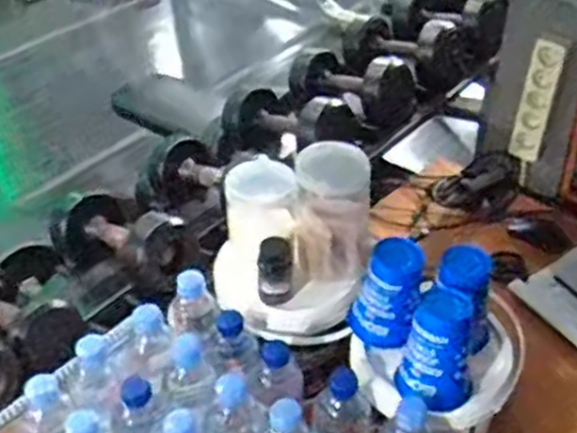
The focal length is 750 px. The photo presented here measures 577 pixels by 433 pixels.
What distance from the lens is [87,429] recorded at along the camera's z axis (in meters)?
0.78

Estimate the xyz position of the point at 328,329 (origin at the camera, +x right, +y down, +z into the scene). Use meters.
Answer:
(0.053, 0.147, 0.973)

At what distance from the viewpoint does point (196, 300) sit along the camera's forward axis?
38.01 inches

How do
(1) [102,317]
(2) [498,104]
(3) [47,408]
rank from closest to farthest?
(3) [47,408] < (1) [102,317] < (2) [498,104]

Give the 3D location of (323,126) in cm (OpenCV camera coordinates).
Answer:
(6.9, -17.6, 147.1)

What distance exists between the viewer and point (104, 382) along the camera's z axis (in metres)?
0.87

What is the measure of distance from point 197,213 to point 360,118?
1.496 feet

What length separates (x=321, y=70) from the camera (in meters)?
1.74

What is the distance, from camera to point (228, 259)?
1.02 metres

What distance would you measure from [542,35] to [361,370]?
2.841ft

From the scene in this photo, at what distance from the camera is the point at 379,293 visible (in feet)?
2.89

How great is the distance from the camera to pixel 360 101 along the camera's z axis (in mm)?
1695

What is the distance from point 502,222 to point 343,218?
23.40 inches

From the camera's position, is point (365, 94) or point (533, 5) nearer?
point (533, 5)

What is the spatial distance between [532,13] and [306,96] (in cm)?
55.3

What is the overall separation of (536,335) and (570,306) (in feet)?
0.36

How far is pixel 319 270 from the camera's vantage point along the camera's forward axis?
99.1cm

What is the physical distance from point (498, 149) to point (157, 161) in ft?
2.50

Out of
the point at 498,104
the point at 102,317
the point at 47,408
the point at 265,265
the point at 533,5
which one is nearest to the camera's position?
the point at 47,408

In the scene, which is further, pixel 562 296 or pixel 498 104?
pixel 498 104

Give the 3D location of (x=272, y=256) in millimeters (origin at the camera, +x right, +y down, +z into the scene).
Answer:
(-20, 51, 963)

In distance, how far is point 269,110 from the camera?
5.384 ft

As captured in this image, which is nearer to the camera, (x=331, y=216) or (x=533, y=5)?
(x=331, y=216)
